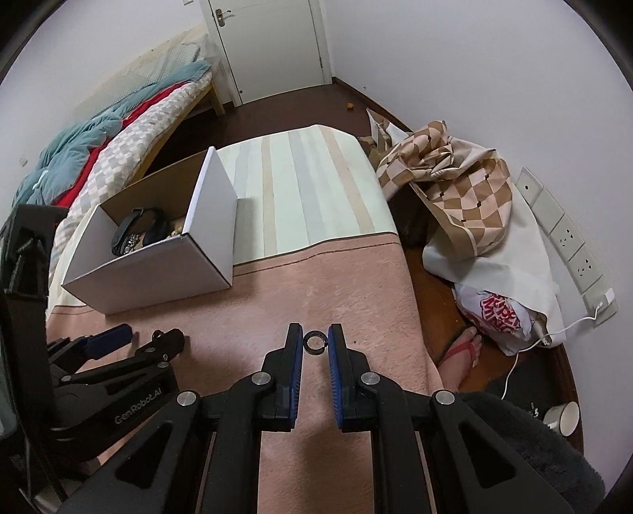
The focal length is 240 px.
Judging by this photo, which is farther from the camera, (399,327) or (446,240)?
(446,240)

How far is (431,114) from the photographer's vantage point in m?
0.76

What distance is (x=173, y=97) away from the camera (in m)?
0.86

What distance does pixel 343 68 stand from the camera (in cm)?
143.9

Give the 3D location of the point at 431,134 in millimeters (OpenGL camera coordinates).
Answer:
(297, 341, -501)

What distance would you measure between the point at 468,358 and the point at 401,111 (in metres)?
1.14

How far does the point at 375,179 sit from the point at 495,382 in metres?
0.56

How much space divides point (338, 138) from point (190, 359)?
0.941ft

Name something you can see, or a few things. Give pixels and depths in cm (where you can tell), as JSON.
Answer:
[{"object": "cream striped cloth", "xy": [308, 190], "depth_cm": 24.0}, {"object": "red flip-flop", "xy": [452, 351], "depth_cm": 46.1}, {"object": "white wall socket strip", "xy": [570, 241]}]

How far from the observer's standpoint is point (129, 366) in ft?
0.32

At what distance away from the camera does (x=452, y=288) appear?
0.59 metres

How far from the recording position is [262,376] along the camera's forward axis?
0.07m

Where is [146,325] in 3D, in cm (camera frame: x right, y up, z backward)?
(-15.5, -5.2, -18.3)

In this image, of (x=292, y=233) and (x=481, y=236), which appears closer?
(x=292, y=233)

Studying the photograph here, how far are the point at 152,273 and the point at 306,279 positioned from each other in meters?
0.12

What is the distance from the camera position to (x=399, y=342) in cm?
14.9

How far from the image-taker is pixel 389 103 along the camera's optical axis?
1067 millimetres

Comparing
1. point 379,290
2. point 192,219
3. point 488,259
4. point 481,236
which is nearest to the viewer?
point 192,219
